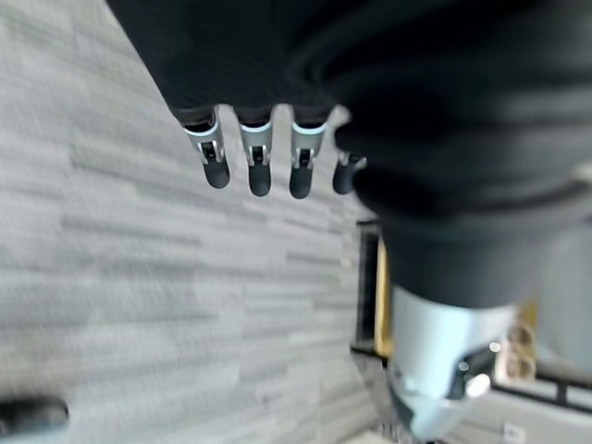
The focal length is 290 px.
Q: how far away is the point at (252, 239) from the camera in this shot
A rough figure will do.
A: In this image, the depth of the point at (252, 239) is roughly 33 in.
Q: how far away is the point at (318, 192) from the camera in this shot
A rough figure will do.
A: In this image, the depth of the point at (318, 192) is roughly 41 in.
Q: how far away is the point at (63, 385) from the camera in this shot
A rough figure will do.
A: In this image, the depth of the point at (63, 385) is roughly 21 in.
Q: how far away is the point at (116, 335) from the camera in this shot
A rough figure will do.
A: In this image, the depth of the point at (116, 335) is roughly 23 in.
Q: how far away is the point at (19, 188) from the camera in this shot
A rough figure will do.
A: In this image, the depth of the point at (19, 188) is roughly 19 in.
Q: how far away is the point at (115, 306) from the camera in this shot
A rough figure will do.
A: In this image, the depth of the point at (115, 306) is roughly 23 in.
